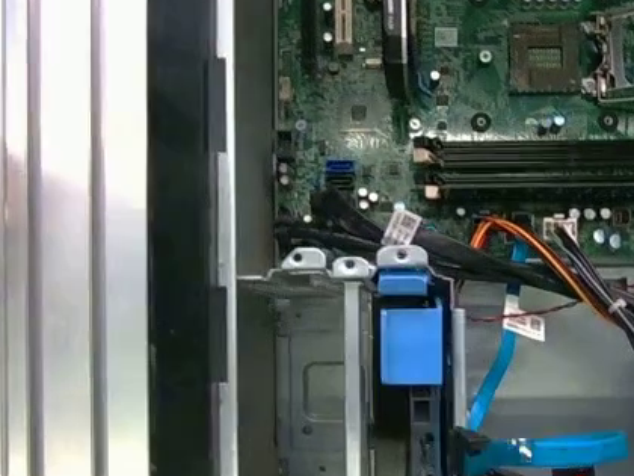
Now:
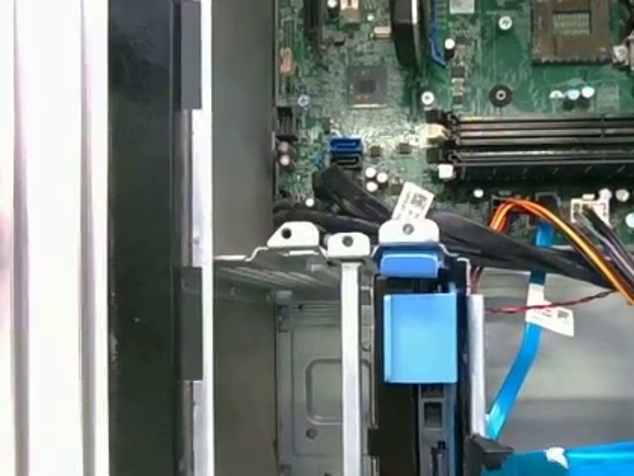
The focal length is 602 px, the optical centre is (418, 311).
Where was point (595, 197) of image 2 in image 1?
[565, 216]
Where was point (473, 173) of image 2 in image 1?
[456, 193]
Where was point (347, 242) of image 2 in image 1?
[350, 265]
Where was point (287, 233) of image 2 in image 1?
[298, 257]
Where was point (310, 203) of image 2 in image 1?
[307, 219]
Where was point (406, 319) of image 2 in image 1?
[400, 331]
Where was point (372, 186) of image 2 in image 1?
[364, 204]
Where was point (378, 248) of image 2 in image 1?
[375, 270]
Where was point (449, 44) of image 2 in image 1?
[434, 75]
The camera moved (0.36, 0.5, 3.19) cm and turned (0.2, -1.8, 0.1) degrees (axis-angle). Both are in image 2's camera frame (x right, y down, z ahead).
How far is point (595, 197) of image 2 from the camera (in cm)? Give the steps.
Match in image 1: (565, 216)
Lens distortion: small
Without the rotation = (565, 216) rotated by (-0.2, 1.8, -0.1) degrees = (585, 217)
Shift in y = 217 − 197 = 20 px
Pixels from centre = 217 − 311 = -94 px
Depth = (focal length × move down − pixels from centre × move ahead) / shift = (602 × 0.5 − (-94) × 3.19) / 20 = (301 − (-299.86)) / 20 = 600.86 / 20 = 30.0 cm
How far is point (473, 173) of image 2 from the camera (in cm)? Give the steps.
Match in image 1: (456, 193)
Lens distortion: small
Without the rotation = (456, 193) rotated by (-0.2, 1.8, -0.1) degrees = (475, 195)
Shift in y = 195 − 173 = 22 px
Pixels from centre = 195 − 311 = -116 px
Depth = (focal length × move down − pixels from centre × move ahead) / shift = (602 × 0.5 − (-116) × 3.19) / 22 = (301 − (-370.04)) / 22 = 671.04 / 22 = 30.5 cm
